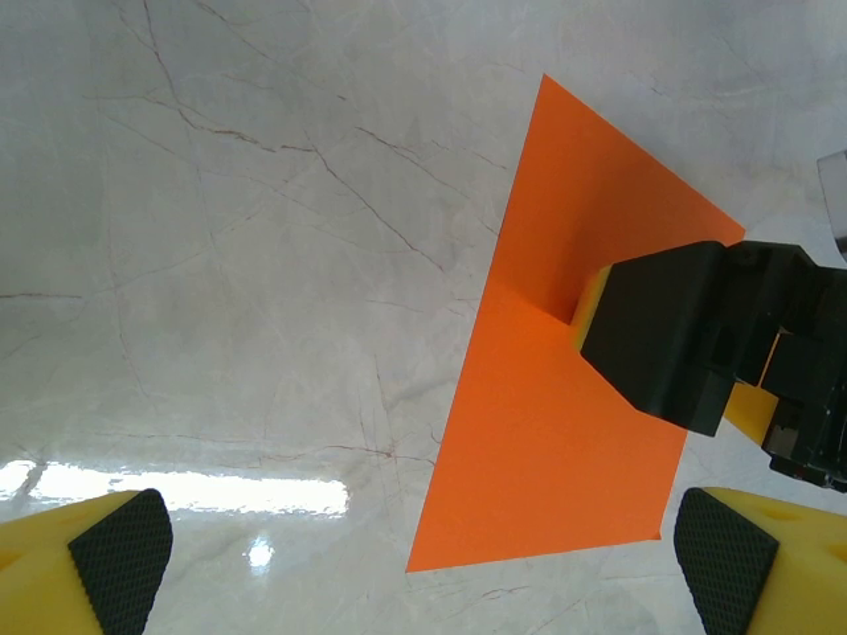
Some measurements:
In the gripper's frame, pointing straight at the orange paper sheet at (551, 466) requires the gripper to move down.
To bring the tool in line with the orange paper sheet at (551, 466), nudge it right.
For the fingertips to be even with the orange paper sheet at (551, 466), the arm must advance 11.8 cm.
